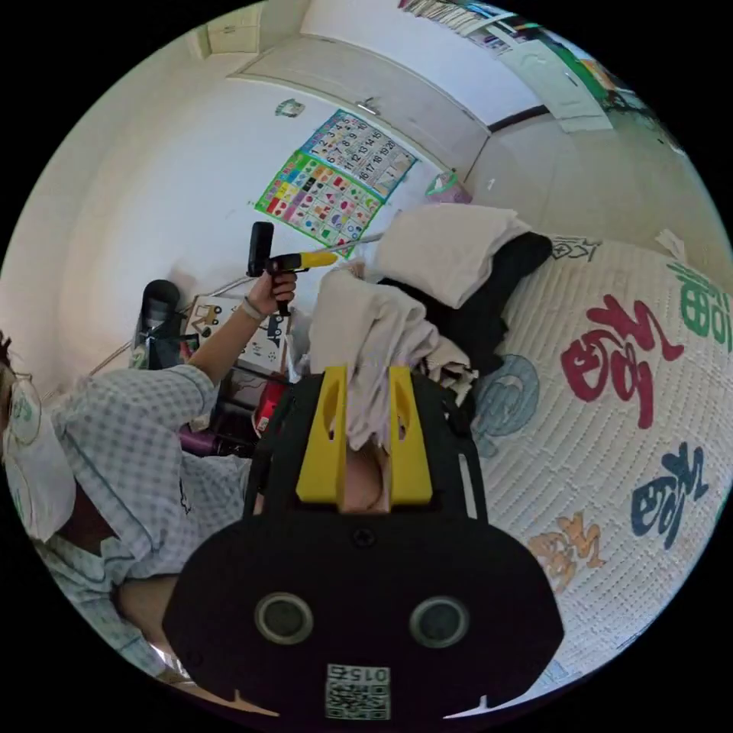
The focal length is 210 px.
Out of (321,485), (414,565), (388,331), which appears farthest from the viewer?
(388,331)

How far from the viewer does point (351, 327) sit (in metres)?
0.16

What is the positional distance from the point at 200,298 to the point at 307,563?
1.56m

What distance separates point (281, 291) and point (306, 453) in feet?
1.37

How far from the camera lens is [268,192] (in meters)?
0.88

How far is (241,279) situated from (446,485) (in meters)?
1.48

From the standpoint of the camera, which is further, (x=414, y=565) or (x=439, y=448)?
(x=439, y=448)

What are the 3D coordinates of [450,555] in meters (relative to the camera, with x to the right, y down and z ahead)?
(0.020, 0.045, 0.039)

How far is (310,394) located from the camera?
95 millimetres

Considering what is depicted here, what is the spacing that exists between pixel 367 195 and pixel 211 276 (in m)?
1.09

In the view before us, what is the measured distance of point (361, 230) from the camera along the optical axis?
44.86 inches

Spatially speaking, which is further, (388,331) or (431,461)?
(388,331)

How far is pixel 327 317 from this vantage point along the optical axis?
179mm

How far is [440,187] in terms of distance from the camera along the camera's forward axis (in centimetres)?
93.9

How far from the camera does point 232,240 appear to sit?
1002 mm

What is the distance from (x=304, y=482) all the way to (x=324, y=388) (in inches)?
1.83

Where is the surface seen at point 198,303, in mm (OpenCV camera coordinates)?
(-1073, -443, 1070)

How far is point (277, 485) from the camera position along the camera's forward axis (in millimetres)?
60

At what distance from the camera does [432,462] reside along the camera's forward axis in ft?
0.22

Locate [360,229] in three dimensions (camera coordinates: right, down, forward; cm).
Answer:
(-4.7, -87.3, 113.6)

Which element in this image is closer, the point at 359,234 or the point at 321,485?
the point at 321,485

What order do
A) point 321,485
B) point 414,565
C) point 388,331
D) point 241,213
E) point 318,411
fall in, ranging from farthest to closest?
point 241,213, point 388,331, point 318,411, point 321,485, point 414,565

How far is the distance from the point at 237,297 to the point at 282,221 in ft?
1.82
